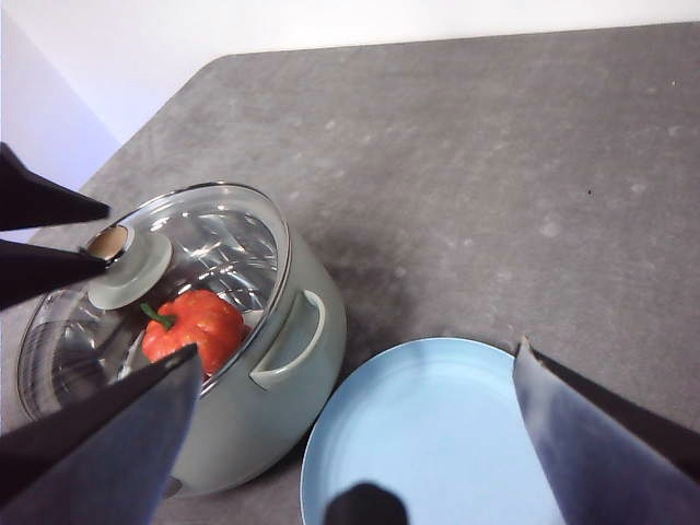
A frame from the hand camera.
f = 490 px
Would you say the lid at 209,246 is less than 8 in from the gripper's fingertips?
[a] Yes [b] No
b
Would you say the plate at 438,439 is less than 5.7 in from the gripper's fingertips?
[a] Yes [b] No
b
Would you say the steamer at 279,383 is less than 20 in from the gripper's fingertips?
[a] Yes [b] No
a
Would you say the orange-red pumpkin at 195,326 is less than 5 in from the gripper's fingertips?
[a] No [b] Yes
a
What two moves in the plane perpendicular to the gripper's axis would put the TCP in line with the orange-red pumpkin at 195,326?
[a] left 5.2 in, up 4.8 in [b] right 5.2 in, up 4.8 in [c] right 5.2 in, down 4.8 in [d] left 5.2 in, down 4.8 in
d
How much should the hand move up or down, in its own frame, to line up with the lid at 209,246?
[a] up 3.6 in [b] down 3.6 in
b
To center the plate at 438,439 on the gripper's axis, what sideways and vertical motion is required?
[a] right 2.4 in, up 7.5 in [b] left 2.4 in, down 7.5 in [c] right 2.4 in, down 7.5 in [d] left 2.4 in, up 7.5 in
c
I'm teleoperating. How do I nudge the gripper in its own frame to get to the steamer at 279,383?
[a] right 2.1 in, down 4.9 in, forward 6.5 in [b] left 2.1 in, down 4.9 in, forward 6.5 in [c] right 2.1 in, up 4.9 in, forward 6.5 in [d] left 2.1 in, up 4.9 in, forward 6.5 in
b
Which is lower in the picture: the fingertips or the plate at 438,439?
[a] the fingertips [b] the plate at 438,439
b
